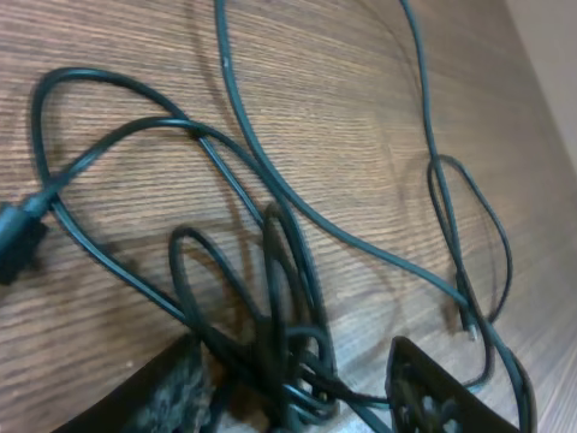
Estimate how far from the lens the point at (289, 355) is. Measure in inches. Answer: 4.8 in
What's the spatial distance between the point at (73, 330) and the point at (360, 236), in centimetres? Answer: 12.7 cm
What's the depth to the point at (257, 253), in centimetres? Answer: 14.7 cm
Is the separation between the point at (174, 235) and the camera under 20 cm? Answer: yes
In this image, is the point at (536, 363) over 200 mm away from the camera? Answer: yes
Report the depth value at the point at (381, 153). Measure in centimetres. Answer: 22.3 cm
